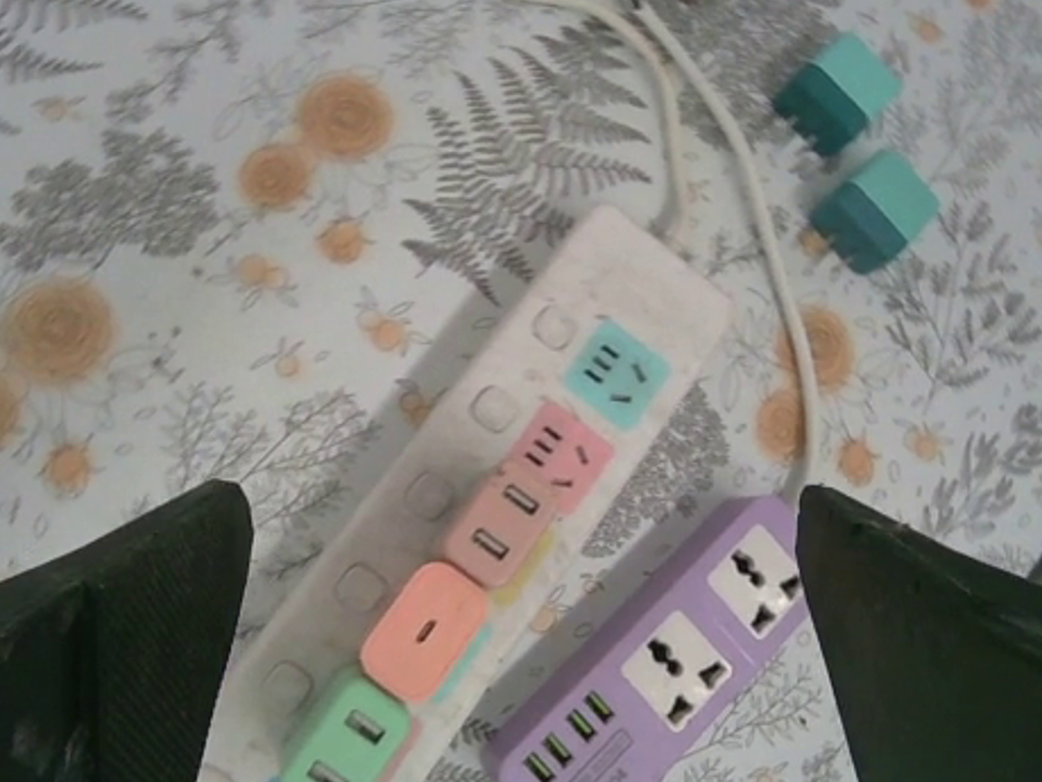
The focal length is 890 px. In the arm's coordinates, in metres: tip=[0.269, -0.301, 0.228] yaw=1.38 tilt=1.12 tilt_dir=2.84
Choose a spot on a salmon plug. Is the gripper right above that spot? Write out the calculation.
Salmon plug: pixel (424, 631)
Where the gripper would land: (415, 556)
Offset right in the picture ≈ 0.000 m
Offset up in the picture ≈ -0.025 m
Picture right, in the arm's axes = (cos(yaw), sin(yaw)) = (cos(1.38), sin(1.38)) = (0.190, 0.982)
Picture up, in the arm's axes = (-sin(yaw), cos(yaw)) = (-0.982, 0.190)
Move = offset right × picture right + offset up × picture up = 0.000 × (0.190, 0.982) + (-0.025) × (-0.982, 0.190) = (0.025, -0.005) m
Target = tip + move = (0.269, -0.301) + (0.025, -0.005) = (0.294, -0.306) m
Length of the move = √(0.025² + (-0.005)²) = 0.025 m
Lined up (within 0.02 m)? 0.025 ≥ 0.02, so no
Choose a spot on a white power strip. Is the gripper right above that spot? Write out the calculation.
White power strip: pixel (624, 264)
Where the gripper would land: (415, 556)
Offset right in the picture ≈ 0.083 m
Offset up in the picture ≈ 0.120 m
Picture right, in the arm's axes = (cos(yaw), sin(yaw)) = (cos(1.38), sin(1.38)) = (0.190, 0.982)
Picture up, in the arm's axes = (-sin(yaw), cos(yaw)) = (-0.982, 0.190)
Move = offset right × picture right + offset up × picture up = 0.083 × (0.190, 0.982) + 0.120 × (-0.982, 0.190) = (-0.102, 0.104) m
Target = tip + move = (0.269, -0.301) + (-0.102, 0.104) = (0.167, -0.197) m
Length of the move = √((-0.102)² + 0.104²) = 0.146 m
Lined up (within 0.02 m)? 0.146 ≥ 0.02, so no
